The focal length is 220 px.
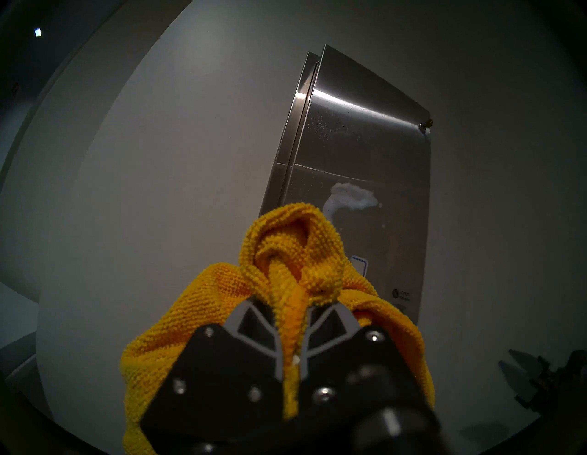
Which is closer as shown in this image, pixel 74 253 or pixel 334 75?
pixel 74 253

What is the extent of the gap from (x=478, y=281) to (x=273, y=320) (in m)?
0.68

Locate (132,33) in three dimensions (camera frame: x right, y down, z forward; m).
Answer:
(-0.582, -0.712, 0.606)

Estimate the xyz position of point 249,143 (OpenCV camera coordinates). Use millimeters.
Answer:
(-73, -143, 368)

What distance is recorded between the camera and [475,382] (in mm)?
448

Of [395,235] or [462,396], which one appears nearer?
[395,235]

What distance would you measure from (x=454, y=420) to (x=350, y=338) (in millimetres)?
707

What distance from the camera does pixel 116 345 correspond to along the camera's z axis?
10.20 inches

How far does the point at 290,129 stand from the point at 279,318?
35.1 cm

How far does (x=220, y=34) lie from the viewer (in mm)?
381

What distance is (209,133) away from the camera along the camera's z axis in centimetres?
34.7

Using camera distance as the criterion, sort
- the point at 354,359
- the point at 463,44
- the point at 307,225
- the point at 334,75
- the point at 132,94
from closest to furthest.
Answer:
the point at 354,359
the point at 307,225
the point at 132,94
the point at 334,75
the point at 463,44

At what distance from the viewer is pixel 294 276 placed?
4.36 inches

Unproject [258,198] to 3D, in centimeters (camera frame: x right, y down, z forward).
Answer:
(-5.4, -4.8, 35.9)

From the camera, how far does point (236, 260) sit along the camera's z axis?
0.33 metres

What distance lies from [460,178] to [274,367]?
757 mm

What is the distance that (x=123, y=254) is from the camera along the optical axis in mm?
281

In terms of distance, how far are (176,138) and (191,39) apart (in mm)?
224

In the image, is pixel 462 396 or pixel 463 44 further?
pixel 463 44

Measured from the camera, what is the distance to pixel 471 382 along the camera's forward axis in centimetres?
45.5

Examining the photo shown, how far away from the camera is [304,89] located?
1.316 ft

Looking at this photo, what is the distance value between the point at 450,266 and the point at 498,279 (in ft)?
0.45

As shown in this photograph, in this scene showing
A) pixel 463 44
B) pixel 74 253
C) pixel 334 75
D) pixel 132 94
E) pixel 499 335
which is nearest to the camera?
pixel 74 253
